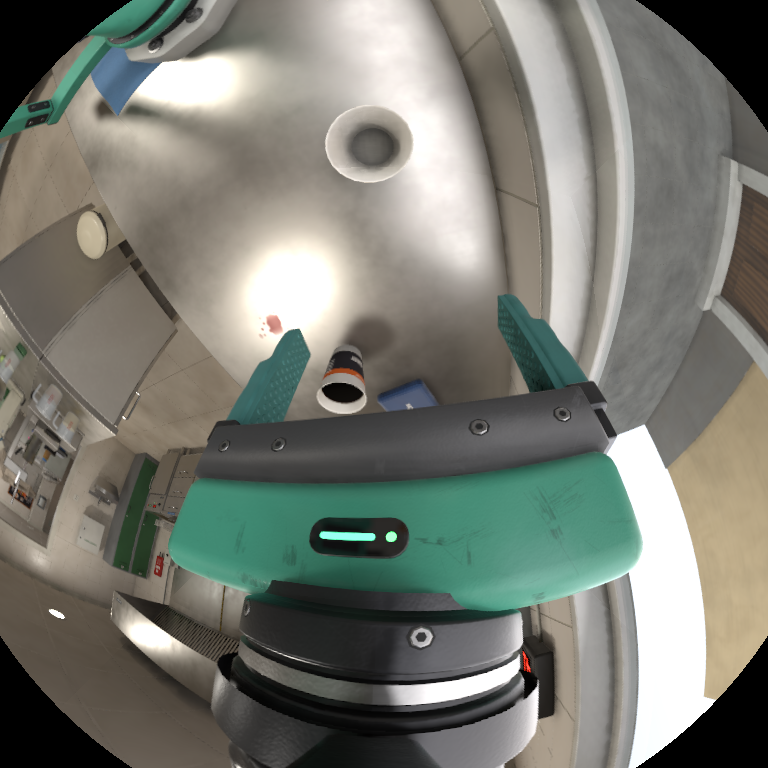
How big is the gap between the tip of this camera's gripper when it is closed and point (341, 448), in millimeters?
100

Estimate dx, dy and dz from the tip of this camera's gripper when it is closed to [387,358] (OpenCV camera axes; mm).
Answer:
(-1, -17, 384)

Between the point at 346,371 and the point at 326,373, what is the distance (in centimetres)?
3.8

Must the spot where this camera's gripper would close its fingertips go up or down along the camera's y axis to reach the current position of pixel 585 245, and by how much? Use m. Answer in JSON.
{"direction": "up", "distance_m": 0.116}

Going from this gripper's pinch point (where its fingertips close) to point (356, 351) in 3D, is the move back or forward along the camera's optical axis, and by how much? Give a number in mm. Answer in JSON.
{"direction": "forward", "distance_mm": 355}

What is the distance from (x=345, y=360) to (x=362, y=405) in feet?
0.270

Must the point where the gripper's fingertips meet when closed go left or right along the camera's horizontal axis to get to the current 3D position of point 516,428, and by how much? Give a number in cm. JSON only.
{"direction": "right", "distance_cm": 2.2}

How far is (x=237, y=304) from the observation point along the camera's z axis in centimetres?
43.1

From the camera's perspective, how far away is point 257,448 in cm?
6.9

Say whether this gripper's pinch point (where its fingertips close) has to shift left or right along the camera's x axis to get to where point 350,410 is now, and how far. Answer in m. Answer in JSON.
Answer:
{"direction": "left", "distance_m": 0.067}

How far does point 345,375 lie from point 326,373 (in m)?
0.040

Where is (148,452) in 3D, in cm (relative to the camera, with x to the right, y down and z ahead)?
(-342.5, 99.6, 291.2)

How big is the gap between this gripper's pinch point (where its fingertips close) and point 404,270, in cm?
28.9

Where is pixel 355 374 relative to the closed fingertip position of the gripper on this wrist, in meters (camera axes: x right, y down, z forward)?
(-0.054, 0.017, 0.303)

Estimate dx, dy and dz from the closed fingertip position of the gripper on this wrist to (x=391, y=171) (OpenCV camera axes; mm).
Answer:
(0, -182, 74)

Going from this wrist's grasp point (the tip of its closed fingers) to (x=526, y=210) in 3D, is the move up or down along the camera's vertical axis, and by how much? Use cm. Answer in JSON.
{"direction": "up", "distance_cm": 16.6}

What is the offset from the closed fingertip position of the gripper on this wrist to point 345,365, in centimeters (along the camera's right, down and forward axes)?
(-7.2, 0.2, 30.9)

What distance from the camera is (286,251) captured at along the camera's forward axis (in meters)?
0.368

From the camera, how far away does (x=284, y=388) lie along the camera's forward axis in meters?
0.130

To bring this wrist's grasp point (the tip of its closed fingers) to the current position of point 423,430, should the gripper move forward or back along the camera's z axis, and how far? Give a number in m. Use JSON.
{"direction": "back", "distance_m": 0.087}
